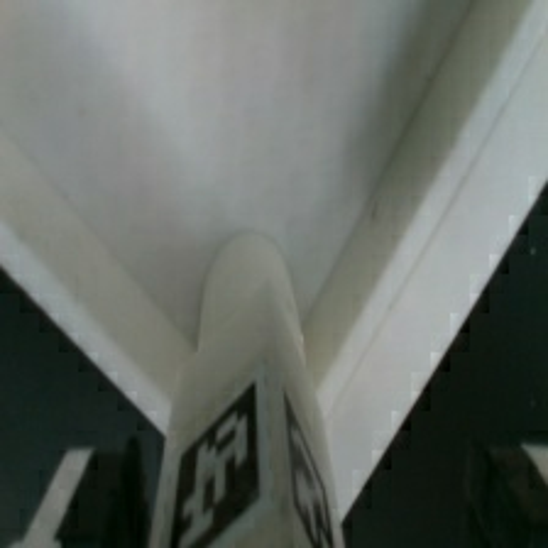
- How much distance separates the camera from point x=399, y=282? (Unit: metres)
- 0.118 m
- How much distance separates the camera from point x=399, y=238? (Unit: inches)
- 4.6 in
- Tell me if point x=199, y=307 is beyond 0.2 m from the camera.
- no
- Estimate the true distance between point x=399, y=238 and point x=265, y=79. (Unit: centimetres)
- 5.2 cm
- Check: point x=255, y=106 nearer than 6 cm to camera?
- no
